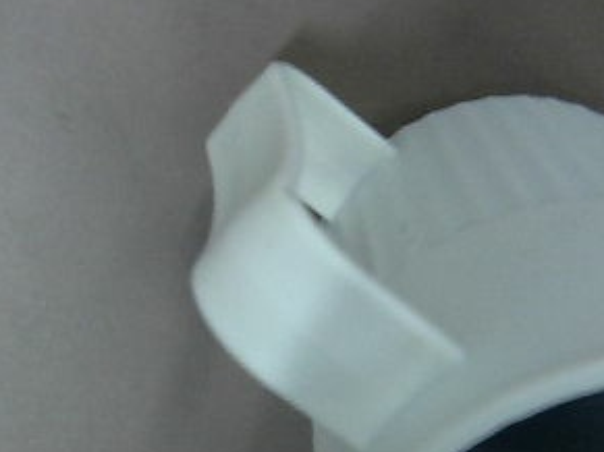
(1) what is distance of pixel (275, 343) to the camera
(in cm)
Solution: Maybe 11 centimeters.
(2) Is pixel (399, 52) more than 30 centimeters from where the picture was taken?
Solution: no
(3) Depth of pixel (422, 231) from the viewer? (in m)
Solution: I'd estimate 0.14 meters.
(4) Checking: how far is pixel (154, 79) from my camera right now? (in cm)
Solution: Close to 18 centimeters.
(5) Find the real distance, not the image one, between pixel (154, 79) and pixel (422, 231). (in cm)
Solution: roughly 7 centimeters
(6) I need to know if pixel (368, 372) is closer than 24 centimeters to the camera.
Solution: yes
